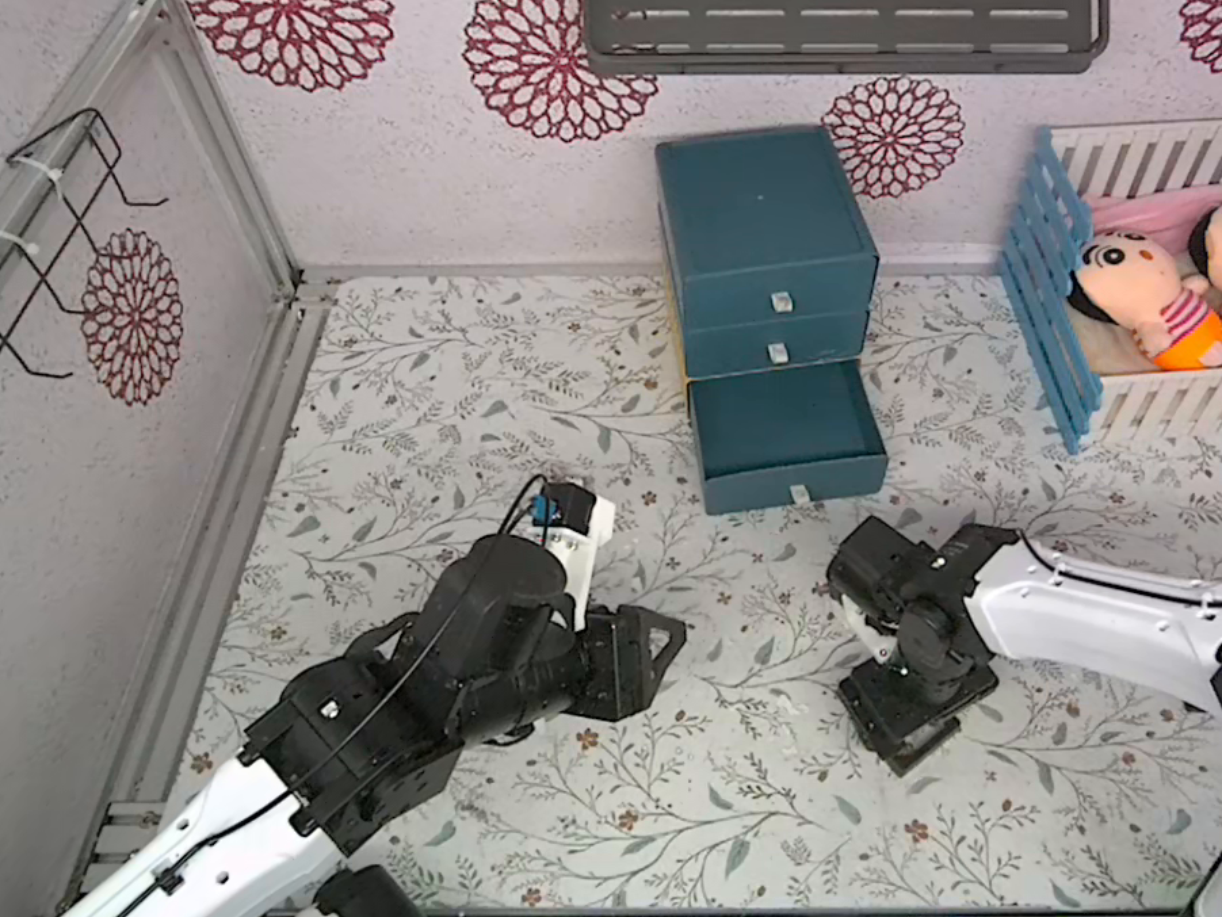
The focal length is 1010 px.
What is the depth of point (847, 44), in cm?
95.7
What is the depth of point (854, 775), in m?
0.86
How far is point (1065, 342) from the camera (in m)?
1.07
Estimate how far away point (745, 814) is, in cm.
84.3
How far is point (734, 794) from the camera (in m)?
0.85
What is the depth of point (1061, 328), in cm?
109.2
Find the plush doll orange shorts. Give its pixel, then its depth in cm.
(1175, 317), 104.2 cm
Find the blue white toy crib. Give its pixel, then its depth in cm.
(1172, 275), 104.9 cm
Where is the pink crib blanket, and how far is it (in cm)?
(1172, 214), 114.8 cm
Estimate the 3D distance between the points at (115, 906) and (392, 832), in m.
0.41
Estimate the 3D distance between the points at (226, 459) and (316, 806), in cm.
75.1
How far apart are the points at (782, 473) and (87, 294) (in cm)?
65.9
